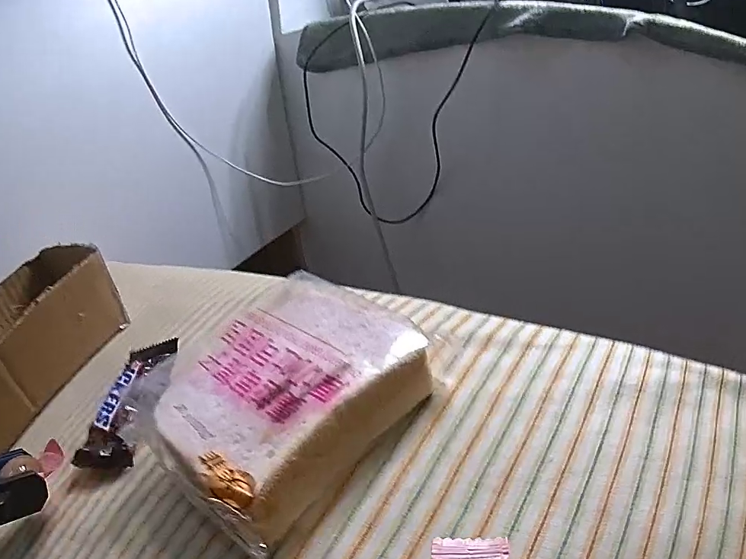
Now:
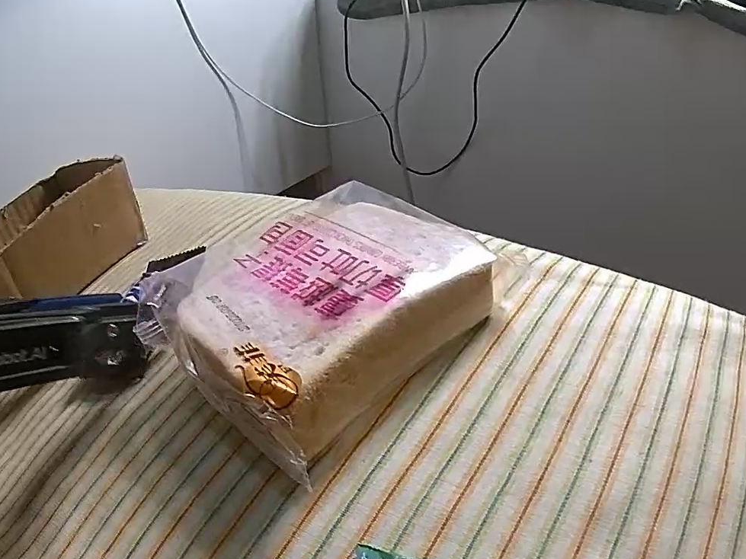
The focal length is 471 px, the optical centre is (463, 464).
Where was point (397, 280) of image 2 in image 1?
[335, 379]
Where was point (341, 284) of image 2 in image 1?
[288, 386]
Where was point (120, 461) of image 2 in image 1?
[118, 545]
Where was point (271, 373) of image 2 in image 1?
[231, 478]
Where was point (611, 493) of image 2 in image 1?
out of view
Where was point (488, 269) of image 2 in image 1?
[422, 354]
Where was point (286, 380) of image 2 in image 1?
[244, 484]
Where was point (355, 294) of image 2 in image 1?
[300, 396]
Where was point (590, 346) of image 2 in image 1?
[524, 416]
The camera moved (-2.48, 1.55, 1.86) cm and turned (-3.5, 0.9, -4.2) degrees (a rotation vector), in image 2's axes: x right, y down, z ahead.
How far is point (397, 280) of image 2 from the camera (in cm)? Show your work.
Match in image 1: (335, 379)
Lens distortion: too large to triangulate
Depth by eye ≈ 14.6 cm
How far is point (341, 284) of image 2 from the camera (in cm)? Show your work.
Match in image 1: (288, 386)
Lens distortion: too large to triangulate
Depth by eye ≈ 14.5 cm
